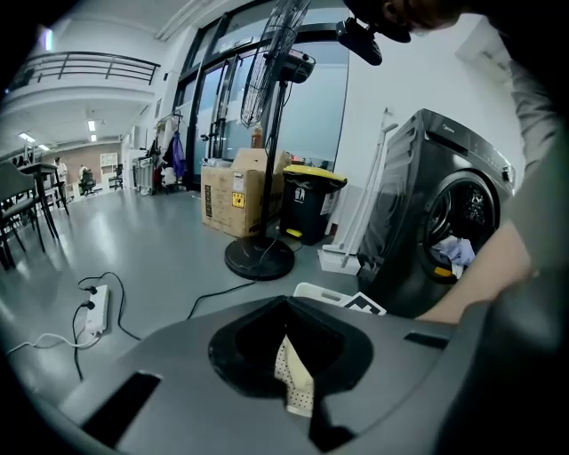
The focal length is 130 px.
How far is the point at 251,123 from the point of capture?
150.3cm

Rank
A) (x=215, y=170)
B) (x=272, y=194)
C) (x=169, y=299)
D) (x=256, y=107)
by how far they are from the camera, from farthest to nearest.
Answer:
(x=256, y=107), (x=272, y=194), (x=215, y=170), (x=169, y=299)

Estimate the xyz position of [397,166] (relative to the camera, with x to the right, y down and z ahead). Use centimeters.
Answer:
(53.3, -29.1, 47.4)

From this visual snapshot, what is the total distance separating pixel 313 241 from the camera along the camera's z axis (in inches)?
40.55

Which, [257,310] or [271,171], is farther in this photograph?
[271,171]

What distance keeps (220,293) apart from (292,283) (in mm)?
339

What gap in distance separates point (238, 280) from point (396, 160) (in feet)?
3.148

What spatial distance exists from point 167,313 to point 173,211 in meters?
1.282

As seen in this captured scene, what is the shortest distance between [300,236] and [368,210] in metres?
0.544

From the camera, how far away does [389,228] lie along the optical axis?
1.559ft

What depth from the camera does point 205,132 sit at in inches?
71.49

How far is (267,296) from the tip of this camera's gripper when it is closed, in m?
0.499

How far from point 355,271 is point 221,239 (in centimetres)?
90.7

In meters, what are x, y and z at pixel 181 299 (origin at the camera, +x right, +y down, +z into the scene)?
(-0.407, 0.282, 0.434)

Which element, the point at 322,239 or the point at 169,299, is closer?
the point at 169,299

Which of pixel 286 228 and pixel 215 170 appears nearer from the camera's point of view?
pixel 215 170

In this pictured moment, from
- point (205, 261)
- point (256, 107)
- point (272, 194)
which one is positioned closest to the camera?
point (205, 261)

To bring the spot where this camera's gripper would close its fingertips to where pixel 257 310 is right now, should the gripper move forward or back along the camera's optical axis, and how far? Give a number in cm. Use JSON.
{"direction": "back", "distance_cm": 2.9}

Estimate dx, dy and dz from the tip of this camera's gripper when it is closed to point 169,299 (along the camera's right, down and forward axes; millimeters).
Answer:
(-465, 229, 303)

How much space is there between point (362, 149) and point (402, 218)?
83.5 centimetres

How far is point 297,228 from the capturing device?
3.465 feet

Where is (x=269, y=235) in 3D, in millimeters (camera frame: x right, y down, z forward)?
(-101, 52, 1078)

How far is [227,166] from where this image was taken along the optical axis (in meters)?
1.200

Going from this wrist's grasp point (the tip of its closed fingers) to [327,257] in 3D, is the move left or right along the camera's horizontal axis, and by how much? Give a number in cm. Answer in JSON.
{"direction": "right", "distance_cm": 26.3}

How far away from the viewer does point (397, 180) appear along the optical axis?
0.464 m

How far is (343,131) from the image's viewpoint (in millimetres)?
911

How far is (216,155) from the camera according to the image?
1.859m
